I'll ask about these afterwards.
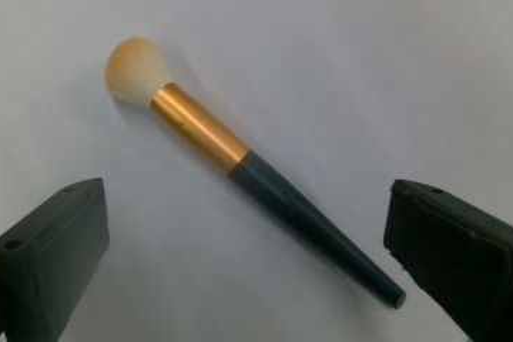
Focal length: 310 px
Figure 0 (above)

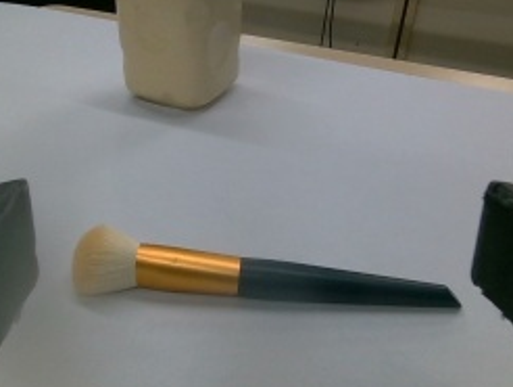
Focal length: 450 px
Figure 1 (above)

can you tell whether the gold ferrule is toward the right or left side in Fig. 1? left
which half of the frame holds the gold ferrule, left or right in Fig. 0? left
